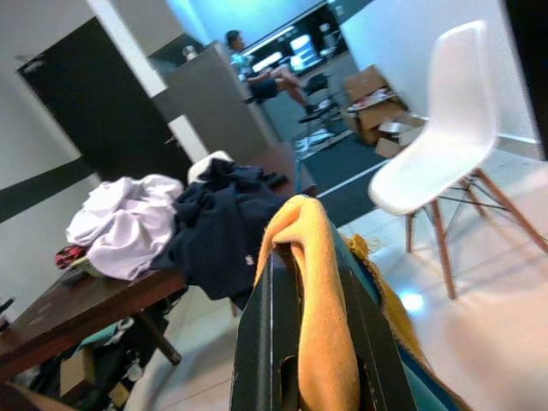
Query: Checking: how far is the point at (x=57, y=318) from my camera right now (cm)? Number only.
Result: 89.5
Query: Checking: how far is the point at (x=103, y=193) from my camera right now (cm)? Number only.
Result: 99.4
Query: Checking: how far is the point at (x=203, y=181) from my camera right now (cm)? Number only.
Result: 93.5
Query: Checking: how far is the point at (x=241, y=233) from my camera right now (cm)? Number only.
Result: 76.7
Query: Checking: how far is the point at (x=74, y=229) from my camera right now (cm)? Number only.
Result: 94.9
